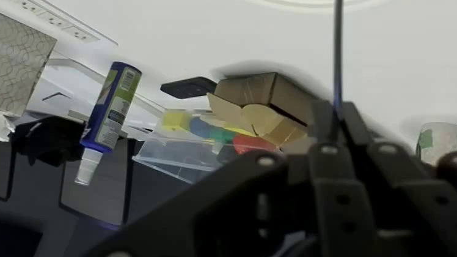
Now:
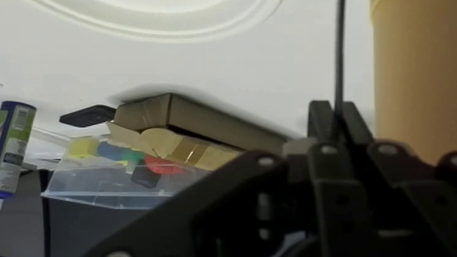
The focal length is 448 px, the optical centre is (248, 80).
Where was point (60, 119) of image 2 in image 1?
[161, 87]
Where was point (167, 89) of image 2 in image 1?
[273, 68]
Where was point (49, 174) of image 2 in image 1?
[138, 143]
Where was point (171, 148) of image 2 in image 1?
[270, 127]
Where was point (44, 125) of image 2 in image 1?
[145, 92]
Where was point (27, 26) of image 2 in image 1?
out of view
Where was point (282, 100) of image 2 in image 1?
[393, 95]
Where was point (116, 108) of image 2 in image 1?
[218, 82]
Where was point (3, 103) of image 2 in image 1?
[114, 63]
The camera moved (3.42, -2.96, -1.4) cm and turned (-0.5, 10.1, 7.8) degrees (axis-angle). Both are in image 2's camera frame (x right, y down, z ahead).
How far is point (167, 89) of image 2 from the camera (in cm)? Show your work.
Match in image 1: (273, 68)
Lens distortion: small
Corrected for the turn = (273, 68) rotated by (0.5, -10.1, -7.8) degrees = (192, 66)
Parallax in x = 192 - 167 = 25 px
Pixels from centre = 192 - 248 = -56 px
Depth = (focal length · move right - pixels from centre · move ahead) / parallax = (448 · 3.42 - (-56) · (-1.4)) / 25 = (1532.16 - 78.4) / 25 = 1453.76 / 25 = 58.2 cm
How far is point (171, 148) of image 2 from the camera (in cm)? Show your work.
Match in image 1: (270, 127)
Lens distortion: small
Corrected for the turn = (270, 127) rotated by (0.5, -10.1, -7.8) degrees = (197, 125)
Parallax in x = 197 - 171 = 26 px
Pixels from centre = 197 - 248 = -51 px
Depth = (focal length · move right - pixels from centre · move ahead) / parallax = (448 · 3.42 - (-51) · (-1.4)) / 26 = (1532.16 - 71.4) / 26 = 1460.76 / 26 = 56.2 cm
